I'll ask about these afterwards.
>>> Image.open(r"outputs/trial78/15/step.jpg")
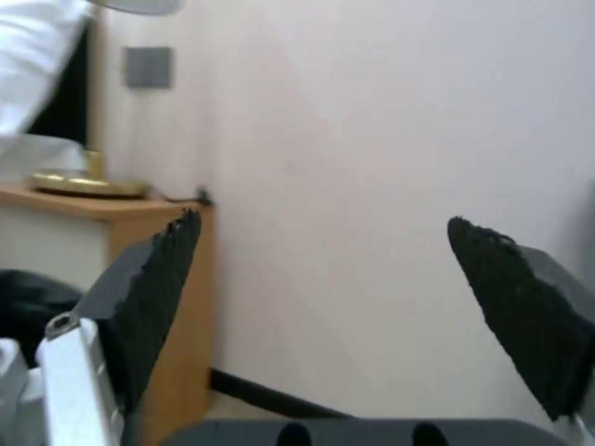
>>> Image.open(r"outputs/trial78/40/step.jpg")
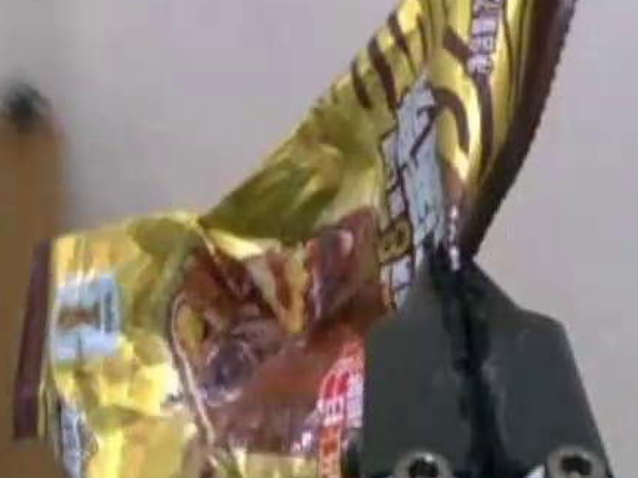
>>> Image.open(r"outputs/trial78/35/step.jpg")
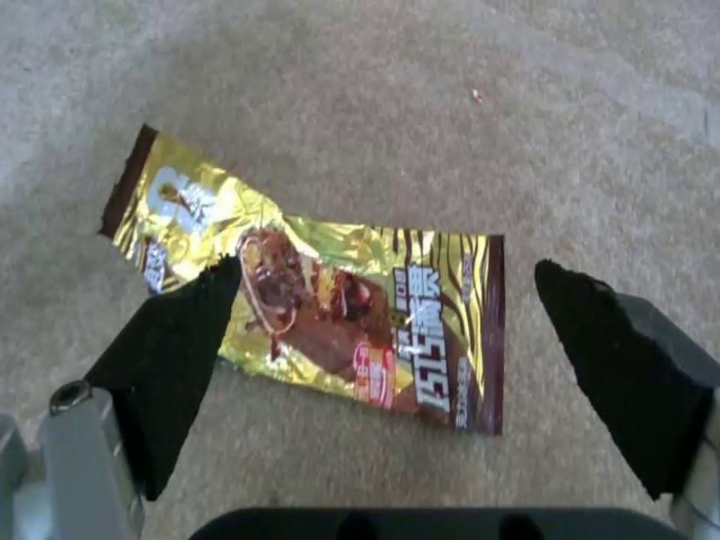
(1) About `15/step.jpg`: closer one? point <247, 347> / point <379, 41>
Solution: Point <379, 41>
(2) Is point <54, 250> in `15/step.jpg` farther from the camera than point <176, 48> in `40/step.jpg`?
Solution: No
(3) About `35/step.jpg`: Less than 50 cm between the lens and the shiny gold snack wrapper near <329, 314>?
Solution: Yes
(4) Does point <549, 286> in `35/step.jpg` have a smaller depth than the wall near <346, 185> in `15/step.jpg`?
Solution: Yes
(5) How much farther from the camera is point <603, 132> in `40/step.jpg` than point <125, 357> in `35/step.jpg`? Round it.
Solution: 56 cm
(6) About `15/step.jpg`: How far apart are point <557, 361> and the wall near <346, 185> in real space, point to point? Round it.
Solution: About 72 cm
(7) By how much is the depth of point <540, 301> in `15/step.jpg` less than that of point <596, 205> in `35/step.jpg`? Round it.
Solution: 17 cm
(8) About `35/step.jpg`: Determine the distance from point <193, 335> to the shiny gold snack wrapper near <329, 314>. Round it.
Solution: About 11 cm
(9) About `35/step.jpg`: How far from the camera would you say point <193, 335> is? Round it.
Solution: About 9 cm
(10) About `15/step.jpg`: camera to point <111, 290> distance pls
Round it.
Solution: About 7 cm
